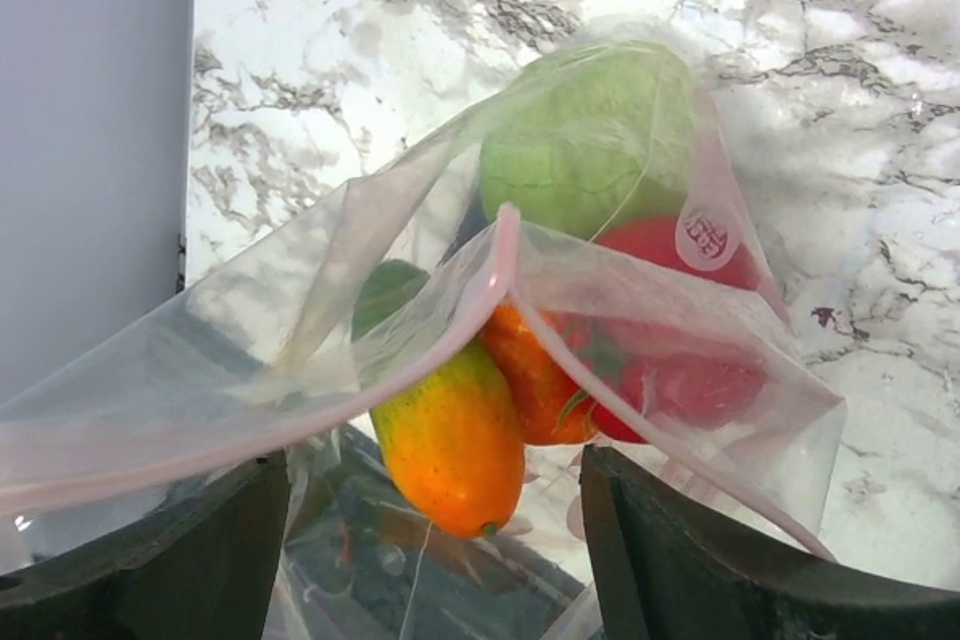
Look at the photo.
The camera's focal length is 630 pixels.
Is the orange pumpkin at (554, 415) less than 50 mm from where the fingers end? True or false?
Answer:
false
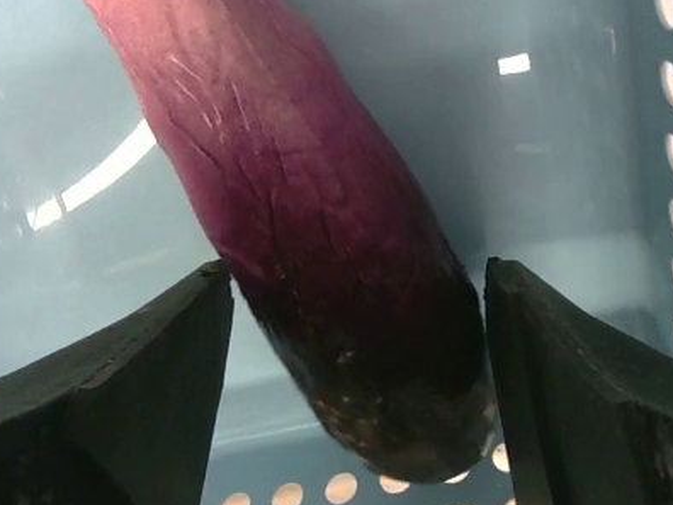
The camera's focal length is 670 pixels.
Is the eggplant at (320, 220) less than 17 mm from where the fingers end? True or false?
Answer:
false
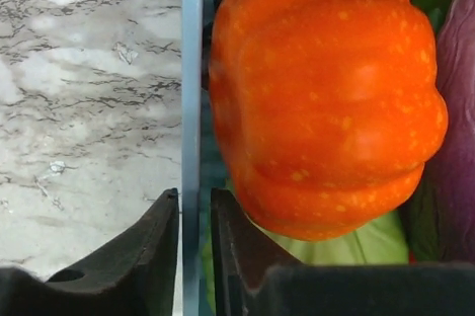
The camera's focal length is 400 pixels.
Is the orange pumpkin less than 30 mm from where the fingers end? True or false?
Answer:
false
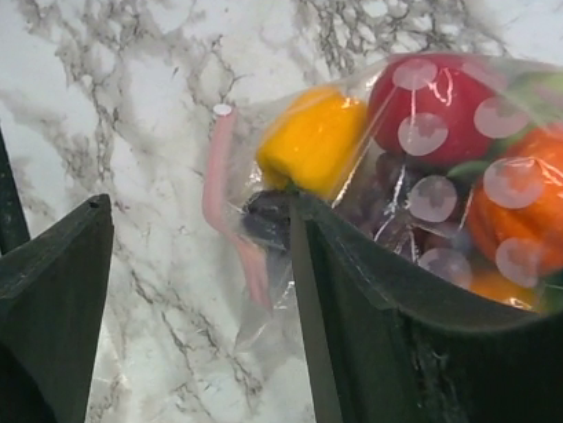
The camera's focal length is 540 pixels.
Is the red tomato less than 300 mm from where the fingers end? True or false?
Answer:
true
